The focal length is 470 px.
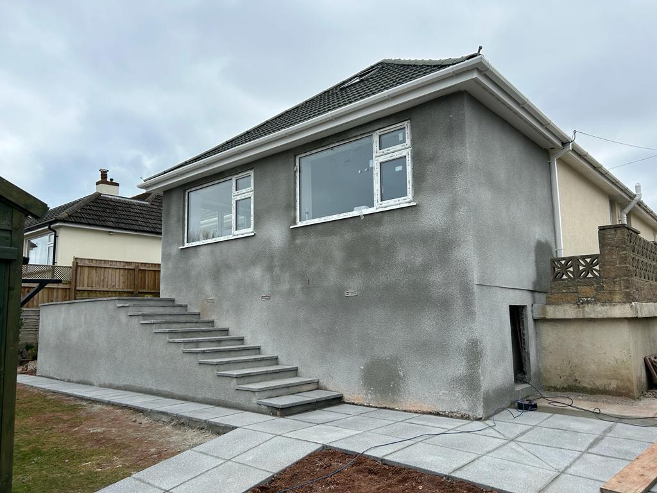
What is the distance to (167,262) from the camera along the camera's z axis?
11.0 meters

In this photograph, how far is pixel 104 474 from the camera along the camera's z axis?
4.61 meters

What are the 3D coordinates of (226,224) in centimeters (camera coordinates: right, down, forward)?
(-215, -45, 989)

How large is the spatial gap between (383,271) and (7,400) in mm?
4821

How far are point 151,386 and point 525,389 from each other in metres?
6.27

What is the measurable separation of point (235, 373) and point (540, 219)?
18.8 ft

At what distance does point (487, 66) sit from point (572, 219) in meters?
5.01

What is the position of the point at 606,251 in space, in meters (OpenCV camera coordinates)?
(4.37, 0.08, 7.40)

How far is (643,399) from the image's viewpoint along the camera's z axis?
22.4 ft

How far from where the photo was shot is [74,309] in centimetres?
1070

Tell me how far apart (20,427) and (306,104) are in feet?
26.1

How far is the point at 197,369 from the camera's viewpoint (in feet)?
25.0

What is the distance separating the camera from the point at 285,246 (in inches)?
333

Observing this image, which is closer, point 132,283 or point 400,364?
point 400,364

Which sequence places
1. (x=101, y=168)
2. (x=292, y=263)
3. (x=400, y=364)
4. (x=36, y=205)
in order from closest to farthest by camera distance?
(x=36, y=205) < (x=400, y=364) < (x=292, y=263) < (x=101, y=168)

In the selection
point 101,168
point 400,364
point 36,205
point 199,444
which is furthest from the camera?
point 101,168

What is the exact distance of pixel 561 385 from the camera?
24.3 feet

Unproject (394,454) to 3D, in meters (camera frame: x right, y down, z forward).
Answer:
(0.63, 1.99, 4.52)

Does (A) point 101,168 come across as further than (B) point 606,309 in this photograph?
Yes

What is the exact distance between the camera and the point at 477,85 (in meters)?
6.26

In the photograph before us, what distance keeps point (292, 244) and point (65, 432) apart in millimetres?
4343

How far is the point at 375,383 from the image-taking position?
6.92m

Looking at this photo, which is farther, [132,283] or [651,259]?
[132,283]
